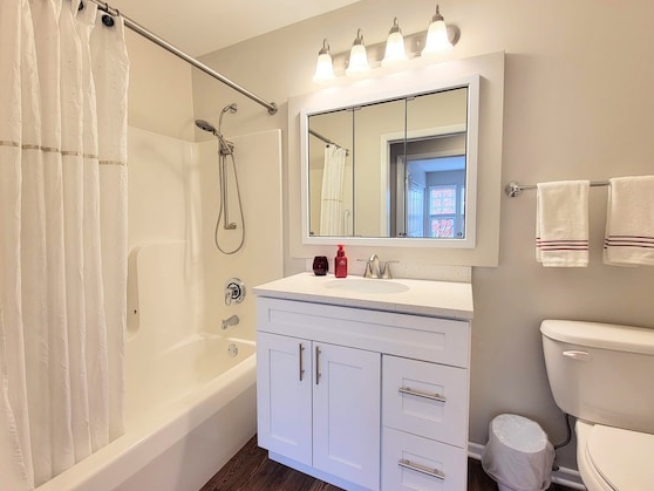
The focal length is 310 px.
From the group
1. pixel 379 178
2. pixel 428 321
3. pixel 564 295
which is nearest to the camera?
pixel 428 321

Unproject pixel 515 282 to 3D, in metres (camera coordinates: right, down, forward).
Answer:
(0.86, 0.17, 1.41)

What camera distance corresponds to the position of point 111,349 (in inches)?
44.1

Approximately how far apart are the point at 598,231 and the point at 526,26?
0.92m

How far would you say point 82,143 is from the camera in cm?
103

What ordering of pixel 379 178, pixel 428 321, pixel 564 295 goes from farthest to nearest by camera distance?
1. pixel 379 178
2. pixel 564 295
3. pixel 428 321

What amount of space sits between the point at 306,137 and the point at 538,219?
1235mm

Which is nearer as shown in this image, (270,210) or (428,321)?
(428,321)

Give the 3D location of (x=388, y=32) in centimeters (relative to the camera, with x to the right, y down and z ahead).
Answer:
(31, -109, 157)

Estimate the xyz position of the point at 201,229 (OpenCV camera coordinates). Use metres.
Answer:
(-0.91, -0.12, 2.19)

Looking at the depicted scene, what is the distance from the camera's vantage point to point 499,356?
145 centimetres

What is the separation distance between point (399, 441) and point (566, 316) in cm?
89

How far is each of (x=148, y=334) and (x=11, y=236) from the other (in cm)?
112

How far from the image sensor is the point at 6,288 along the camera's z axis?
850 millimetres

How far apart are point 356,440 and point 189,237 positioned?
164 centimetres

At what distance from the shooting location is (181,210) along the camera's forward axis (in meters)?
2.07

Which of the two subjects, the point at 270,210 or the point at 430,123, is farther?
the point at 270,210

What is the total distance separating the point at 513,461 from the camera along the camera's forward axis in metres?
1.21

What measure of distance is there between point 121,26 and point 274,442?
1812 mm

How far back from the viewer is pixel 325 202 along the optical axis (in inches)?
71.3

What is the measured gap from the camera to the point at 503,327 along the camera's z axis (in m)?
1.44

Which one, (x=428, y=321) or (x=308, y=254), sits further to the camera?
(x=308, y=254)

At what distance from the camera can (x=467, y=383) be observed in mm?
1030
